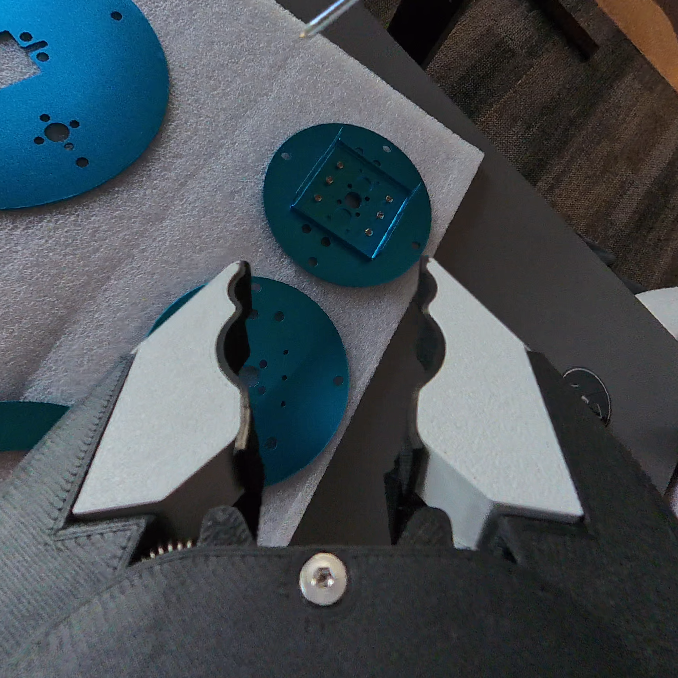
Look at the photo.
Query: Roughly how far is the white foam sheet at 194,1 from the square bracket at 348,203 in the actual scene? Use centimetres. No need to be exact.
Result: I get 12 cm.
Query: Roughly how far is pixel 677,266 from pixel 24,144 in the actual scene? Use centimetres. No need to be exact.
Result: I get 169 cm.
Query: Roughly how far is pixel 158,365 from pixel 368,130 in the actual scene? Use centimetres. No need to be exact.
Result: I get 16 cm.
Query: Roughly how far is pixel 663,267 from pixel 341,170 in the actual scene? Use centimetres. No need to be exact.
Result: I get 152 cm.
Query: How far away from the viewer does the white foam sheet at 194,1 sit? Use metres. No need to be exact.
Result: Somewhere near 0.17 m.
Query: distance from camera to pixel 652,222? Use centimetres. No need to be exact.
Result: Estimated at 129 cm.
